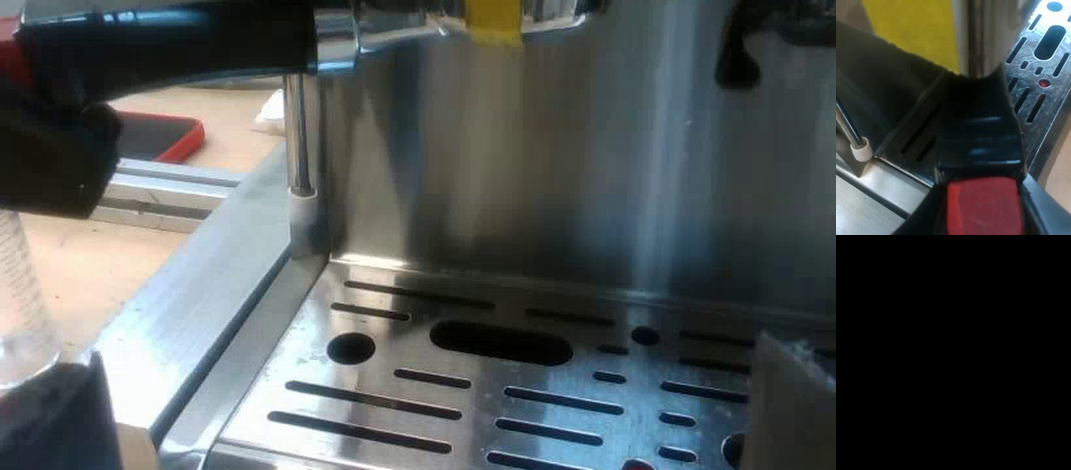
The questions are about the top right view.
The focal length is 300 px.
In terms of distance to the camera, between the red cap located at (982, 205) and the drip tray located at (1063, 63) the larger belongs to the drip tray.
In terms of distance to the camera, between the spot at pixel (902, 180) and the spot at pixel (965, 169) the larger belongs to the spot at pixel (902, 180).
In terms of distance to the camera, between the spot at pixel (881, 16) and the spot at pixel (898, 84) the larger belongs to the spot at pixel (898, 84).
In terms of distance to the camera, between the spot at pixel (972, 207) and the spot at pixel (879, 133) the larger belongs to the spot at pixel (879, 133).
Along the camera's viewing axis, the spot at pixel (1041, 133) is 249 mm out.
